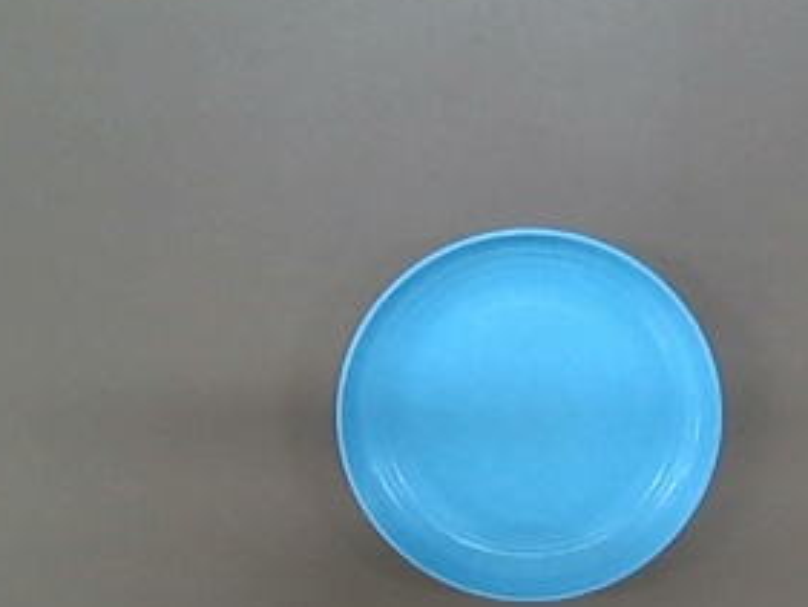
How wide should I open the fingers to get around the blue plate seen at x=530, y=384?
19.7 centimetres
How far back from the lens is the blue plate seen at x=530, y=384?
59.0 centimetres
